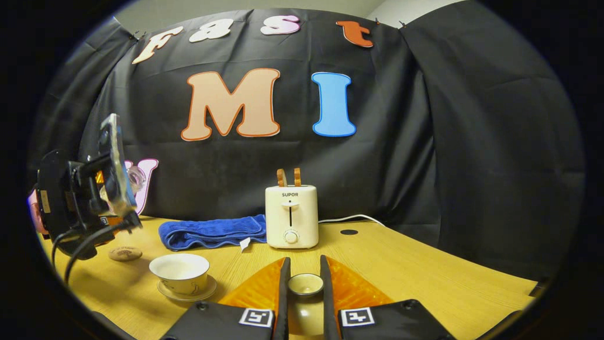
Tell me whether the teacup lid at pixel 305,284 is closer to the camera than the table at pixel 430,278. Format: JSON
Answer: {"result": true}
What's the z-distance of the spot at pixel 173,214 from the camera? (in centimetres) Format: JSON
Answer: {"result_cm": 66.7}
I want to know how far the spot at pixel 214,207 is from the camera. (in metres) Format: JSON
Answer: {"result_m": 0.695}
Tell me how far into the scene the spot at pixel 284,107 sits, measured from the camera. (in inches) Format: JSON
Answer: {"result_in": 27.1}
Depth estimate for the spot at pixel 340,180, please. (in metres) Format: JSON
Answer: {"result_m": 0.719}
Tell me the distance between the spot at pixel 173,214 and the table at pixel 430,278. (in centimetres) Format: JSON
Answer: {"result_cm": 91.4}
